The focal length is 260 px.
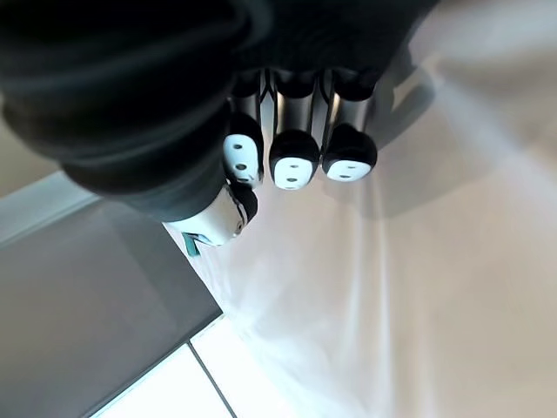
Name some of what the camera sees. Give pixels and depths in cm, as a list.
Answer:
- white duvet (419, 288): 16.7 cm

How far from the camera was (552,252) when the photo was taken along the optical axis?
0.107 meters

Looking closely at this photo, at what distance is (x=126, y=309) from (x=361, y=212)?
1.242 m

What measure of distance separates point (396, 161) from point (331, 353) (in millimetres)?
248

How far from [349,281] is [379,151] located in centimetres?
11.5

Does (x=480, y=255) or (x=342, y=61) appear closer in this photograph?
(x=342, y=61)

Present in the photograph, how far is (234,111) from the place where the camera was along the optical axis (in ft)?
0.336

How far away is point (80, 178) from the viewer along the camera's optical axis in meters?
0.061

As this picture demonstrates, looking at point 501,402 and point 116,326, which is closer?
point 501,402

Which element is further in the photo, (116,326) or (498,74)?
(116,326)

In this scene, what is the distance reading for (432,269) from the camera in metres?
0.154

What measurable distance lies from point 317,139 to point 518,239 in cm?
10.2

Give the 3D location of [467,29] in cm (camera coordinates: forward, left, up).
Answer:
(9.2, -7.0, 6.8)

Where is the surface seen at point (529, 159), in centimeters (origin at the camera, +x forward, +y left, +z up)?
(9.8, -9.7, 2.2)

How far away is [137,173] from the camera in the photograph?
0.201ft

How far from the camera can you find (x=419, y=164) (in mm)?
129

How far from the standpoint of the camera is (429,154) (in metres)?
0.123

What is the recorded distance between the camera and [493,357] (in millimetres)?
150
